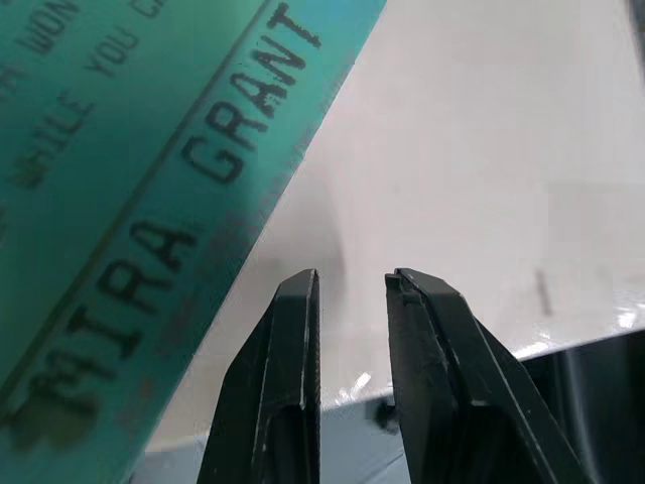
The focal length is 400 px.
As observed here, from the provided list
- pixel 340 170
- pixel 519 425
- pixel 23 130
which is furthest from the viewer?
pixel 340 170

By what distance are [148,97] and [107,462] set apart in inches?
2.90

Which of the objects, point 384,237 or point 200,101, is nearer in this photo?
point 200,101

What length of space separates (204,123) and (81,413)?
63 mm

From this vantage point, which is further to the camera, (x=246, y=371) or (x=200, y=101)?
(x=200, y=101)

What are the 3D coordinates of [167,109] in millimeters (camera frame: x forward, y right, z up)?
(88, -33, 30)

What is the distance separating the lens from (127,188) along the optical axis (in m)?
0.082

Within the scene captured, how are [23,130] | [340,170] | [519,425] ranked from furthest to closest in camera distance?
[340,170], [23,130], [519,425]

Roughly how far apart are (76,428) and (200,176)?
0.053m

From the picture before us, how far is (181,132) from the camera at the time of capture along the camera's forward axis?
8.8 centimetres

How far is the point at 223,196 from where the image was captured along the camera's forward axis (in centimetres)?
8.8

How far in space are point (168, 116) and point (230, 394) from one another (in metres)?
0.062

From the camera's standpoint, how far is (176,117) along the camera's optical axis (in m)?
0.089

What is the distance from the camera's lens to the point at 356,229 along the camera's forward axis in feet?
0.398

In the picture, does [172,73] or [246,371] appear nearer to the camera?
[246,371]

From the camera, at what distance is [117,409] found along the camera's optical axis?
70 millimetres

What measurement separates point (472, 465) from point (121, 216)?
0.077 metres

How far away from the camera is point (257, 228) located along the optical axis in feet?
0.290

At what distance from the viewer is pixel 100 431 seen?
69mm

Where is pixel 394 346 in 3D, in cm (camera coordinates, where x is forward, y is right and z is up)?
(8.6, 1.7, -2.3)

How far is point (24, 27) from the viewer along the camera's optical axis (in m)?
0.082

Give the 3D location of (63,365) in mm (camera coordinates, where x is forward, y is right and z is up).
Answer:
(70, -45, -22)
